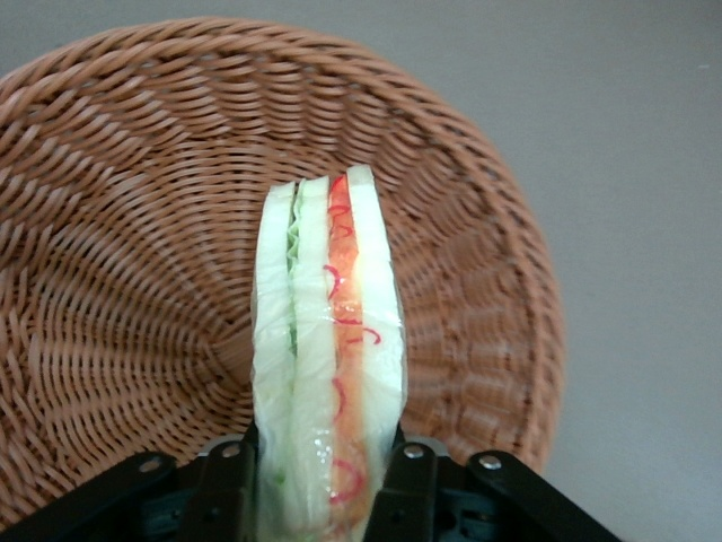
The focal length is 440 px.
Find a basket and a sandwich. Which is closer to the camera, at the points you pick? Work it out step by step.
Basket: at (124, 238), depth: about 21.3 cm
Sandwich: at (327, 326), depth: about 13.7 cm
Comparison: 13.7 < 21.3
Closer to the camera: sandwich
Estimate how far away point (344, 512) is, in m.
0.119
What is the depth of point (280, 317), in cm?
13.9
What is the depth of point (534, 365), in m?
0.205
